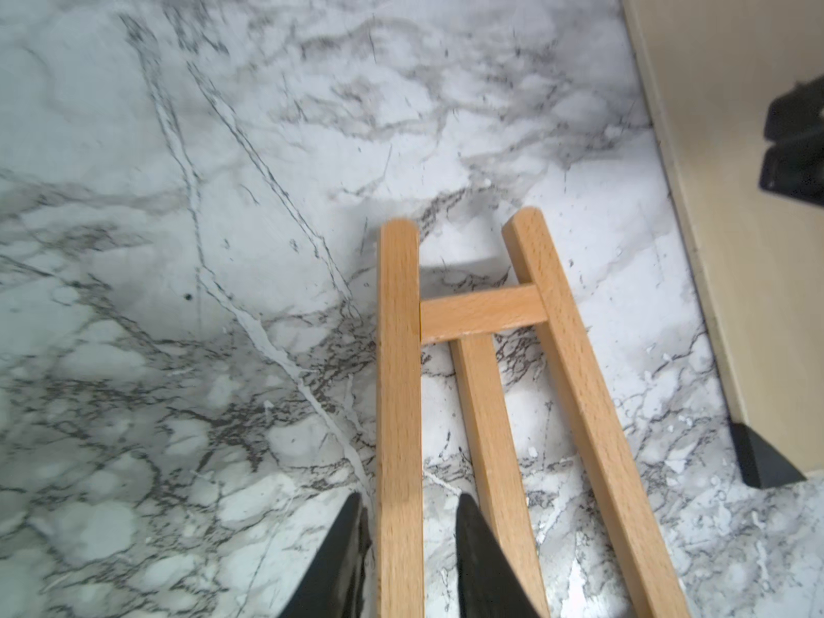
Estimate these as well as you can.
tool-frame planar gripper move to the large pale rectangular plywood board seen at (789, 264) = right by 26.0cm and up by 1.2cm
TCP approach distance the large pale rectangular plywood board = 15.9cm
